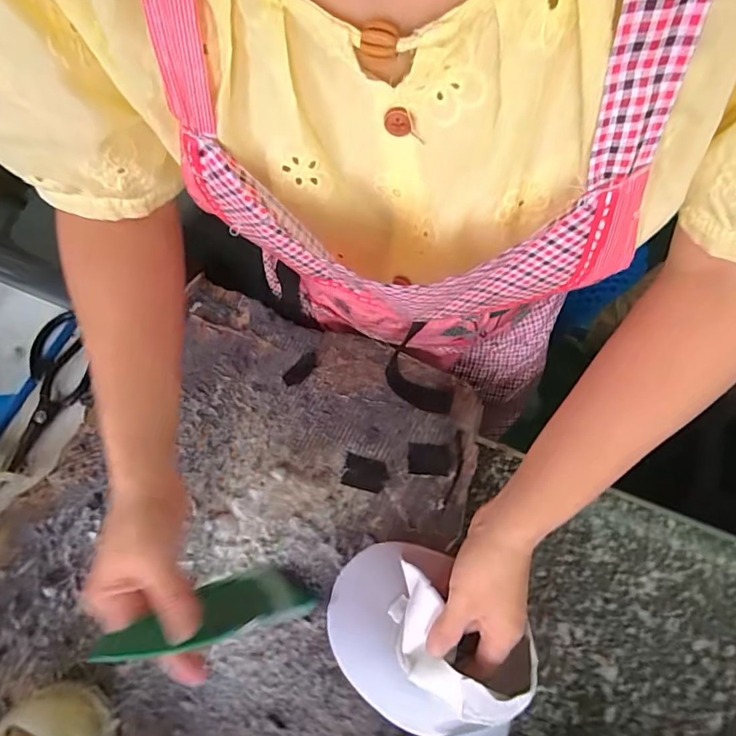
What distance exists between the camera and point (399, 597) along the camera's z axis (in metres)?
0.37

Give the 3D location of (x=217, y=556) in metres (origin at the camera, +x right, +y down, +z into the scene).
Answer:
(-0.131, 0.165, 0.418)

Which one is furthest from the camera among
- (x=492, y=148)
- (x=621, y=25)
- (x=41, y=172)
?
(x=41, y=172)

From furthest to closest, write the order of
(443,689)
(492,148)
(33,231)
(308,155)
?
(33,231) → (443,689) → (308,155) → (492,148)

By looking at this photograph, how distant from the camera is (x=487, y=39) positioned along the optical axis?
6.61 inches

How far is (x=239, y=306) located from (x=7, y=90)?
29.7cm

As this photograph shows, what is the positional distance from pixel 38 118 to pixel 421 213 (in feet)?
0.61

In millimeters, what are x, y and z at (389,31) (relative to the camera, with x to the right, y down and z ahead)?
(8, -117, 170)

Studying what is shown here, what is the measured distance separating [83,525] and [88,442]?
0.07 m

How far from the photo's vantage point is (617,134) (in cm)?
17.6

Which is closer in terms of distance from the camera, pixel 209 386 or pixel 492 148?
pixel 492 148

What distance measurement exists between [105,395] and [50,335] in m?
0.28

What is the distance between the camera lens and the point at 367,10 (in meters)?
0.17

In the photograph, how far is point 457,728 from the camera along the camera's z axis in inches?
13.17

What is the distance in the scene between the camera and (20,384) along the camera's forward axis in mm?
501

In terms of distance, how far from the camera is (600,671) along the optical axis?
0.39m

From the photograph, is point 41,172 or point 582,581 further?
point 582,581

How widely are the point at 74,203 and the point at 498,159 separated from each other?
0.820 feet

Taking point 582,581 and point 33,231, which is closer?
point 582,581

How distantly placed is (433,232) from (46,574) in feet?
1.40

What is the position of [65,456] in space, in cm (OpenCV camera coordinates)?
(-27.4, 8.1, 43.9)

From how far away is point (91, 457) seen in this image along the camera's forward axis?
0.45m

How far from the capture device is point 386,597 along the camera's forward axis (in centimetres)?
37.2
